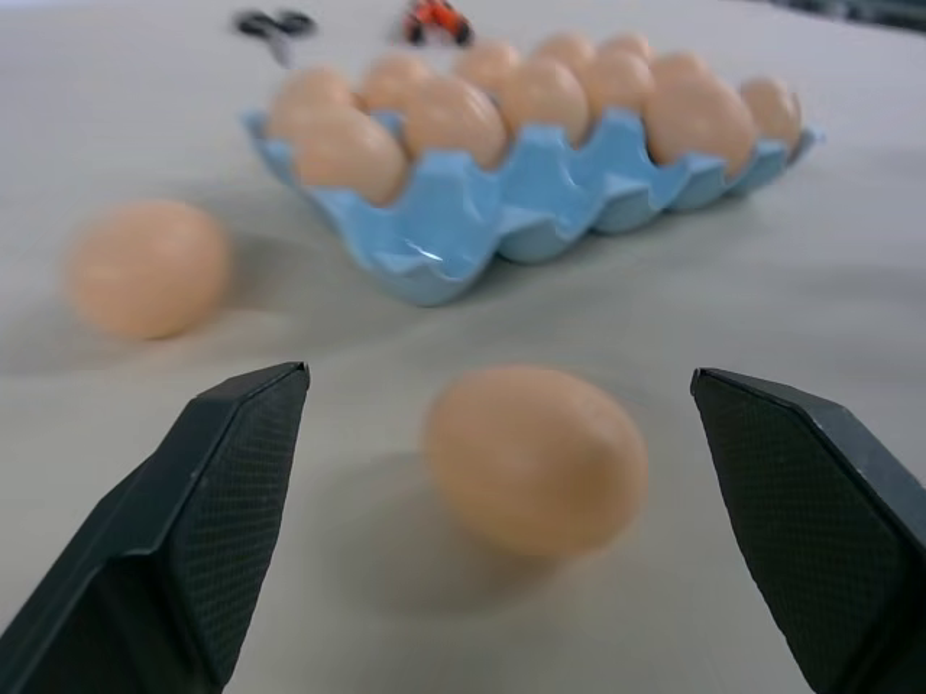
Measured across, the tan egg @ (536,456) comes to 48 millimetres.
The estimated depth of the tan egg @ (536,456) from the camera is 121 millimetres.
